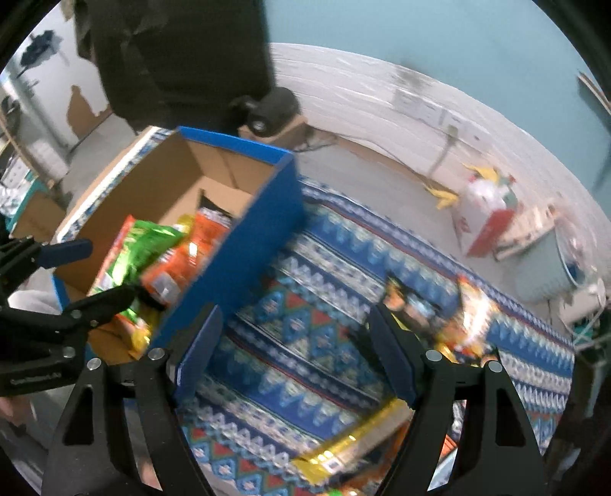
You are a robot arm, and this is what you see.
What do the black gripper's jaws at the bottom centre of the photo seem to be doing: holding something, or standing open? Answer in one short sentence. The jaws are standing open and don't seem to be holding anything.
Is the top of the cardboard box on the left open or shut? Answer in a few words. It is open.
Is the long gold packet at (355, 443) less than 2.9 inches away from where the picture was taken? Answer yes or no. No
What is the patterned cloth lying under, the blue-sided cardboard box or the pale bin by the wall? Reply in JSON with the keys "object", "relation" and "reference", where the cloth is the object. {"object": "patterned cloth", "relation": "under", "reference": "blue-sided cardboard box"}
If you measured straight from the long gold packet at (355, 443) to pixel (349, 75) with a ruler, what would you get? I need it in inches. 36.2 inches
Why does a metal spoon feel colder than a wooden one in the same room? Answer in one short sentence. Metal conducts heat away from your hand faster than wood does.
